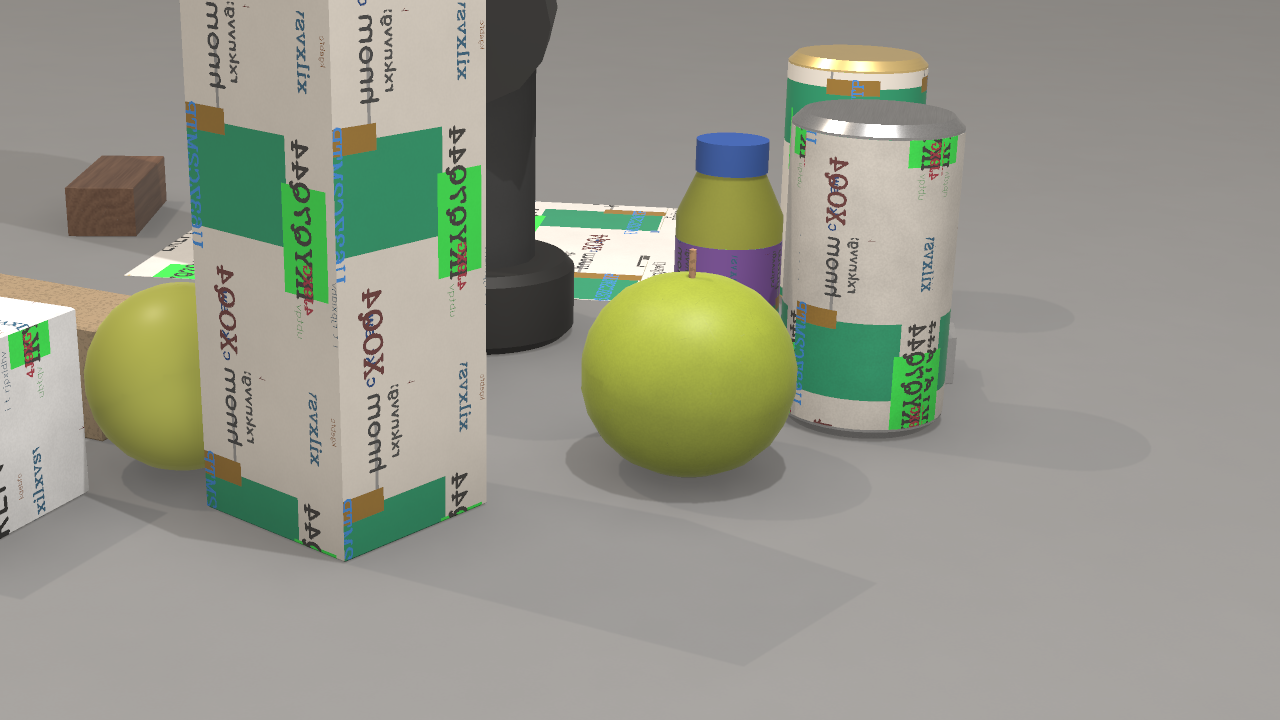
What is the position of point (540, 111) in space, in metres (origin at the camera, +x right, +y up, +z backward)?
(-0.078, 0.195, -1.351)

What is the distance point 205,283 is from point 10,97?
886 millimetres

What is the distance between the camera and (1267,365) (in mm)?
768

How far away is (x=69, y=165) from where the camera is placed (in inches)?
43.69

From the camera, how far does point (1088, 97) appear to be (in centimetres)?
149.3

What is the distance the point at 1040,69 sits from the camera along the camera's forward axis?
1651mm

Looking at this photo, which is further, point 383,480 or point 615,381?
point 615,381

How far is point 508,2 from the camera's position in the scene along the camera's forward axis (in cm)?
70.9

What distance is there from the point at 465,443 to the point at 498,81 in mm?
203

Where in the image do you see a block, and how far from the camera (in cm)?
(116, 196), 92.9 cm

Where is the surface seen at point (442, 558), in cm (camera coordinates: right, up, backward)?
(-6.3, -6.3, -54.9)

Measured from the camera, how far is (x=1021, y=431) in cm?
67.7

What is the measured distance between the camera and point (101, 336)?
1.936 ft

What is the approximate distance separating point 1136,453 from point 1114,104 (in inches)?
34.19

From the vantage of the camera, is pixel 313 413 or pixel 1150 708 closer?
pixel 1150 708

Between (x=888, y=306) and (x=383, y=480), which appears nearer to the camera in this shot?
(x=383, y=480)

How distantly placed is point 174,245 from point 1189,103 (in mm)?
924

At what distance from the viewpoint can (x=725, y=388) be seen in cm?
58.4
